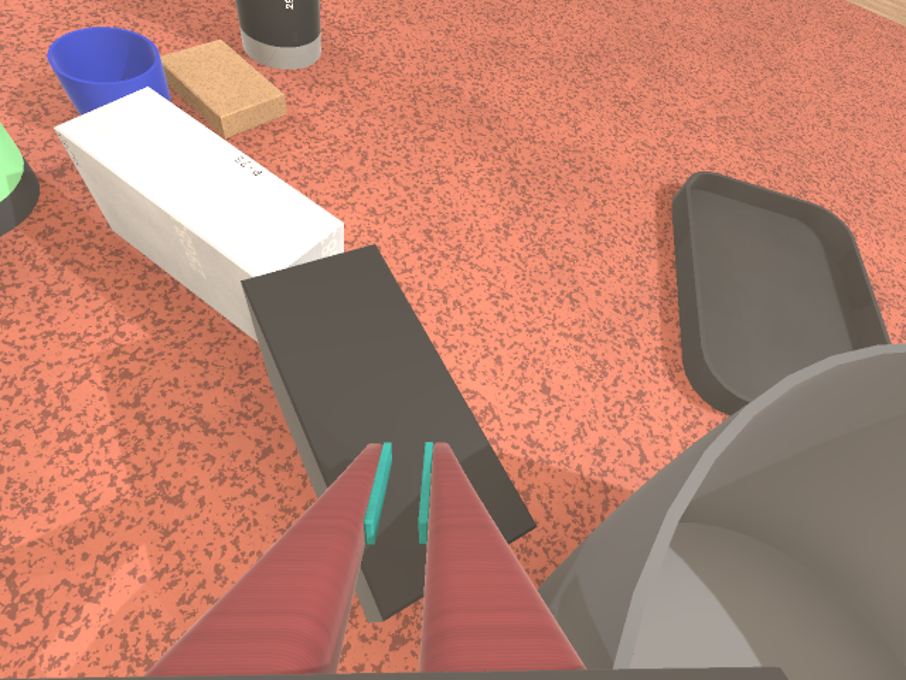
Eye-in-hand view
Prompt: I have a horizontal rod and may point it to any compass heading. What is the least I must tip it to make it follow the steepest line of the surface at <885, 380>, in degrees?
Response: 84

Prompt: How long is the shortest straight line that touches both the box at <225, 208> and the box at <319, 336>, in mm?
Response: 8

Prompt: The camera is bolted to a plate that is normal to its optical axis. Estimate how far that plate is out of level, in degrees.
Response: 32

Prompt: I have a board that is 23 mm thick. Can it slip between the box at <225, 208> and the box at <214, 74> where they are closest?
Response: yep

